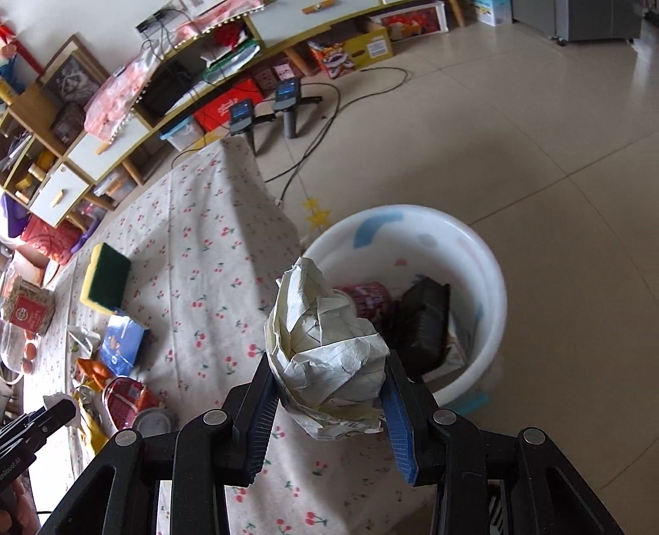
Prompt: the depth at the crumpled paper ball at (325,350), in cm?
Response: 10

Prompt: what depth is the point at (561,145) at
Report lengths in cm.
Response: 55

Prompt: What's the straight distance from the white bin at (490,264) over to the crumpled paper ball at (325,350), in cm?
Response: 18

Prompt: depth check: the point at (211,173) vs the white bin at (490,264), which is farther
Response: point at (211,173)

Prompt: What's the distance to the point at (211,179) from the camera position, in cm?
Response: 38

